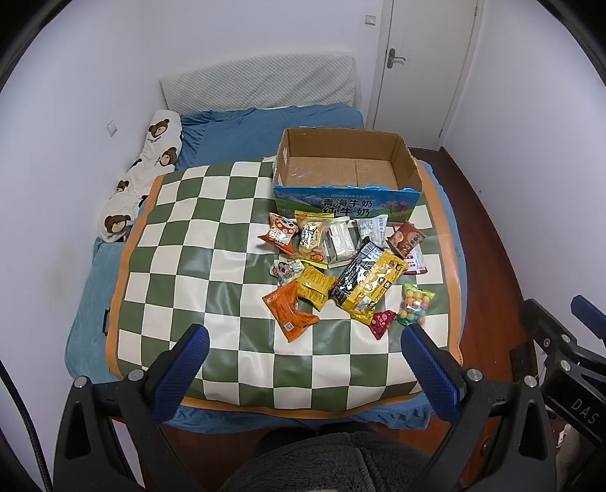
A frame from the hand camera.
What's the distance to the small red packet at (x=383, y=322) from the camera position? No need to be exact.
about 44 centimetres
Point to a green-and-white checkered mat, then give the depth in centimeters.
(x=182, y=265), 49 centimetres
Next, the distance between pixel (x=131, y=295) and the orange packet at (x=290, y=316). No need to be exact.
about 40 centimetres
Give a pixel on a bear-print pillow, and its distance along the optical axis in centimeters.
(x=148, y=167), 111 centimetres
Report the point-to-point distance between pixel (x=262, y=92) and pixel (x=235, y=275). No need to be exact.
about 166 centimetres
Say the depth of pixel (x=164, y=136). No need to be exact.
about 119 centimetres
